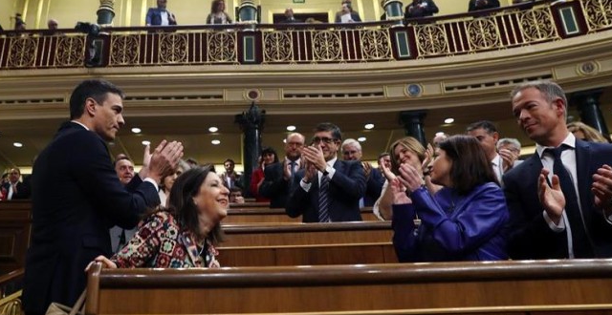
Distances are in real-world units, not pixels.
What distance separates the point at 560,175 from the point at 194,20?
9.55 meters

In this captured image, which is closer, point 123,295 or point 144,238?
point 123,295

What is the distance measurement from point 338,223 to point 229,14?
8433 mm

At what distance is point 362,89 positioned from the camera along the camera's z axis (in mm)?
7224

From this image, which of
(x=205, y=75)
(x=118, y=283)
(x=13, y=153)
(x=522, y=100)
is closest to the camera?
(x=118, y=283)

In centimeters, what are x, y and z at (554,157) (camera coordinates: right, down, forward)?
(88, 0, 170)

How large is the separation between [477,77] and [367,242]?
5233 mm

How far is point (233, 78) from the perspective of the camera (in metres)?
7.08

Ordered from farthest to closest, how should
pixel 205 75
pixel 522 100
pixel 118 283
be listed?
pixel 205 75
pixel 522 100
pixel 118 283

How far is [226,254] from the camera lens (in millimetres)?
2574

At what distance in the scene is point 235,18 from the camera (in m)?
9.92

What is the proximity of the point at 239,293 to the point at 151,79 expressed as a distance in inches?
246

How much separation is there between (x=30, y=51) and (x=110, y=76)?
1389 mm

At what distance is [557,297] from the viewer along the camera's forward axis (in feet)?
4.05

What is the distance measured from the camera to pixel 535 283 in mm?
1237

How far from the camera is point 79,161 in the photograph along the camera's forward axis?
1.57 m

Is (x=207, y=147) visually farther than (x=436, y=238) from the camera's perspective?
Yes

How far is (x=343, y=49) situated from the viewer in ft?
23.9

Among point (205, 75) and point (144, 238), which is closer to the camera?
point (144, 238)

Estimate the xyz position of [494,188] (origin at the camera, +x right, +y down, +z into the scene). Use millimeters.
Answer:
(618, 102, 1565)

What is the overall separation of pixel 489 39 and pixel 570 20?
3.59 ft

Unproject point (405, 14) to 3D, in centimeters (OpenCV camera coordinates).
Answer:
(163, -234, 779)

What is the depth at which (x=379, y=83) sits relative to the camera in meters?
7.22
